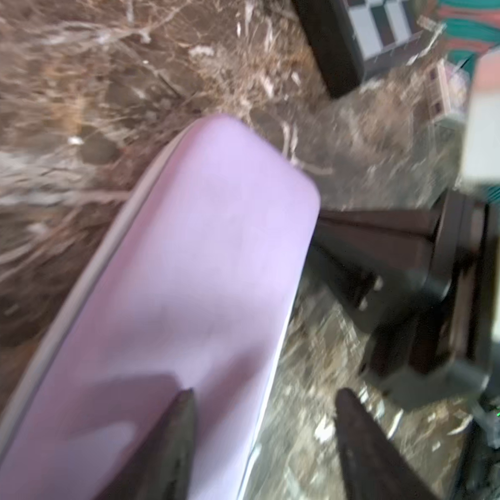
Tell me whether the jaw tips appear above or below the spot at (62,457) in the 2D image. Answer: above
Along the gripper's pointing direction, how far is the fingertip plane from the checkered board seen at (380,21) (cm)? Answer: 22.9 centimetres
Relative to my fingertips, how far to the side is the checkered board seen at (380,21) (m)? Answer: right by 0.102 metres
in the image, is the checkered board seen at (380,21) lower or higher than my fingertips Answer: higher
